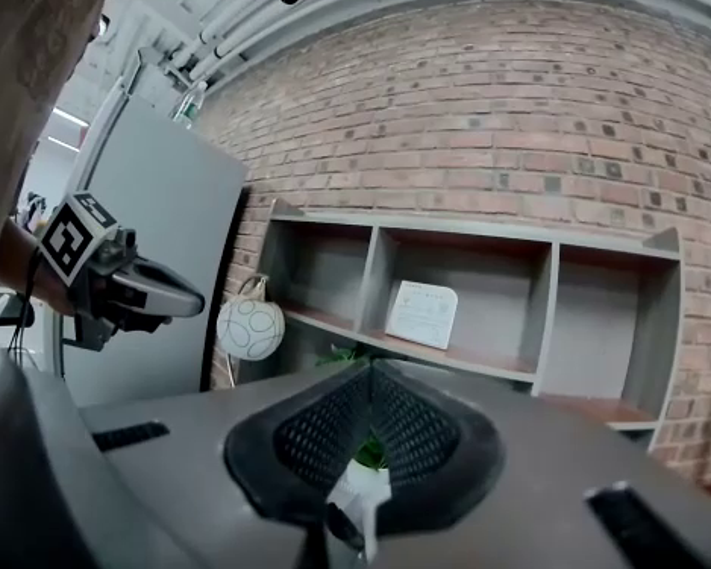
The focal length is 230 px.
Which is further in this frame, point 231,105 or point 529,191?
point 231,105

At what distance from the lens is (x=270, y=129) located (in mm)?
894

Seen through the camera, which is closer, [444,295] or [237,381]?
[444,295]

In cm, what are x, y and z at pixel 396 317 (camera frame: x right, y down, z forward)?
(8.2, 6.8, 45.7)

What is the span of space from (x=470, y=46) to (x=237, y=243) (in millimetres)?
1173

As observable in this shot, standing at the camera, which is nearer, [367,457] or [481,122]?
[367,457]

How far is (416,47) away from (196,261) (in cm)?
114.8

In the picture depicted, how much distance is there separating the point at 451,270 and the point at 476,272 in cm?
5.6

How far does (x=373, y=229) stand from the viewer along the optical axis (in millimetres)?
423

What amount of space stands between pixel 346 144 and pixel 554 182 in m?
0.618

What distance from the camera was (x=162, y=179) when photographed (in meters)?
0.547

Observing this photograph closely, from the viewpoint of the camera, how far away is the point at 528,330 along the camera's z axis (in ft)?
1.193

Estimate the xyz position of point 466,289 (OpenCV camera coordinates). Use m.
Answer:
(0.237, 0.014, 0.460)

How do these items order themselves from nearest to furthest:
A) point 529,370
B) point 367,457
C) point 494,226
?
point 529,370 < point 367,457 < point 494,226

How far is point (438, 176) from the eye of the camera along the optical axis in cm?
51.3

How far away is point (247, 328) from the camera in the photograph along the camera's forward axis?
39.9cm

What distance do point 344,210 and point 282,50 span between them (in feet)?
4.863

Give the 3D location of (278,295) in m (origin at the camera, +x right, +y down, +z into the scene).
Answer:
(-0.226, 0.034, 0.657)

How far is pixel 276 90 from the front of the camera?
94.3 cm

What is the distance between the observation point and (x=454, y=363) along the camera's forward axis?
0.341m

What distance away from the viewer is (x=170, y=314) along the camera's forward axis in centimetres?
22.2

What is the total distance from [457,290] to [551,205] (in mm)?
292

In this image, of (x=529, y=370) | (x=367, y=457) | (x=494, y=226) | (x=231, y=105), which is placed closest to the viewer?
(x=529, y=370)
